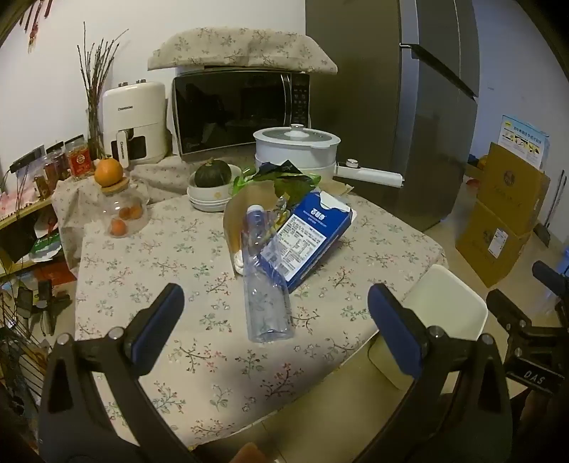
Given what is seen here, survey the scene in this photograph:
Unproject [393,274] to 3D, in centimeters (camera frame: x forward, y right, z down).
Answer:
(36.2, 22.0, 9.0)

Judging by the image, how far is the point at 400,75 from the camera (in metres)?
0.461

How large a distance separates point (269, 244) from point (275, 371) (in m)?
0.195

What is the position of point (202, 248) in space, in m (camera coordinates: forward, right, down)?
(0.425, -0.149, 0.045)

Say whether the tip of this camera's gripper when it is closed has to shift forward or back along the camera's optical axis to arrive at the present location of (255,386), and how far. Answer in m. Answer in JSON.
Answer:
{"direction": "forward", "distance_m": 0.079}

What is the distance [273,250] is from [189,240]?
0.205 metres

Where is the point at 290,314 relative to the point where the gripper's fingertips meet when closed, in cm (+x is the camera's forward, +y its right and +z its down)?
(14.3, 2.0, 8.3)

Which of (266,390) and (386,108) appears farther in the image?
(386,108)

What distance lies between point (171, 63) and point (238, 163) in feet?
1.313

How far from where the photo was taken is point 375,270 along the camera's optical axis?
37.2 cm

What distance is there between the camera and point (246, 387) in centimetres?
20.8

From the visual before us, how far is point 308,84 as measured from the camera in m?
0.603

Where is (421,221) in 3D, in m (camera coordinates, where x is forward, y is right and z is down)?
(0.845, 0.668, -0.019)

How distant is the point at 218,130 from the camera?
0.576 m

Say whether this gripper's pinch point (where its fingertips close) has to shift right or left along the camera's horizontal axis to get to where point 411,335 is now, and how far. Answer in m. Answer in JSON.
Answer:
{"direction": "right", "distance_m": 0.053}

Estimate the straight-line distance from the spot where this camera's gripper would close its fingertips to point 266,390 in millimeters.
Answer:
177

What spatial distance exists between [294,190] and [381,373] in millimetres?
552

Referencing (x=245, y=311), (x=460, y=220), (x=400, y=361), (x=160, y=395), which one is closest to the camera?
(x=400, y=361)

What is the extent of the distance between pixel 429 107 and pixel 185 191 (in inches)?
32.84

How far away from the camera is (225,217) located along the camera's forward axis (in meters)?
0.344

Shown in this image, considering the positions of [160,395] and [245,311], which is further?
[245,311]

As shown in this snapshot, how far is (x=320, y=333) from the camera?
27.4 centimetres

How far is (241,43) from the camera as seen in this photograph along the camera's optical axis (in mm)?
410

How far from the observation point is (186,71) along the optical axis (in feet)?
1.367

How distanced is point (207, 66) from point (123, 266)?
1.749 ft

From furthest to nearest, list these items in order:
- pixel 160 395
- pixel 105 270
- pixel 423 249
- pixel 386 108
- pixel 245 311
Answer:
pixel 386 108 > pixel 423 249 > pixel 105 270 > pixel 245 311 > pixel 160 395

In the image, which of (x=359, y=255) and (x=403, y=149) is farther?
(x=403, y=149)
